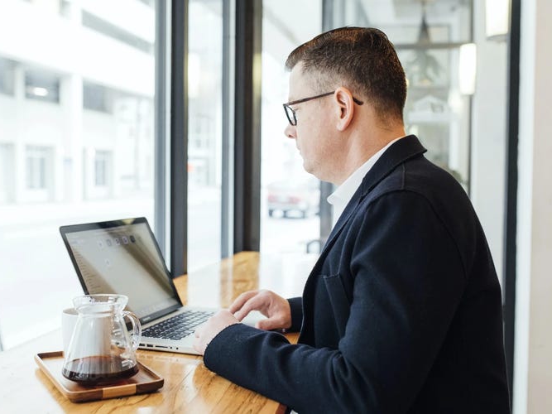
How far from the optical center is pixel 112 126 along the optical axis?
211 centimetres

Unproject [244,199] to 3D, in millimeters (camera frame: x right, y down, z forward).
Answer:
(-174, -43, 3383)

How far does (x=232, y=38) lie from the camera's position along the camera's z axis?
330 centimetres

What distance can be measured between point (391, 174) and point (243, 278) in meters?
1.43

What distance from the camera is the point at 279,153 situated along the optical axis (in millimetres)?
3711

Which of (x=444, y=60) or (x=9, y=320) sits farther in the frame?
(x=444, y=60)

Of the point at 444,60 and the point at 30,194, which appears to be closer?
the point at 30,194

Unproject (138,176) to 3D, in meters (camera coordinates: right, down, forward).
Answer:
(-0.52, -0.11, 2.31)

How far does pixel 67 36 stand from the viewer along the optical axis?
1798 mm

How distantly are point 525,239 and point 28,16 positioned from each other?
204 cm

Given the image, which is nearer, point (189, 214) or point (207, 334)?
point (207, 334)

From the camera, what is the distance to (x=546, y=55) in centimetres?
241

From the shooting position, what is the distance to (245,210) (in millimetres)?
3395

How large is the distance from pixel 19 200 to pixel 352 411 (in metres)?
1.09

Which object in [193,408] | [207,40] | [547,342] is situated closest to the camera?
[193,408]

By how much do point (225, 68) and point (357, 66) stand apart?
7.06ft

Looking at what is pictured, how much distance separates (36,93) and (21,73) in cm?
8

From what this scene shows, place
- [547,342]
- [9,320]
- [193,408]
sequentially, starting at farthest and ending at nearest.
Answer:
[547,342]
[9,320]
[193,408]

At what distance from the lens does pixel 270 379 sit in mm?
1067

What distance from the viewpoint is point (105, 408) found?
101cm

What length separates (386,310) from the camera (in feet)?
3.06

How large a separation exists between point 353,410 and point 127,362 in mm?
420

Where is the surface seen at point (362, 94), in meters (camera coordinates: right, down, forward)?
(0.17, -0.22, 1.22)
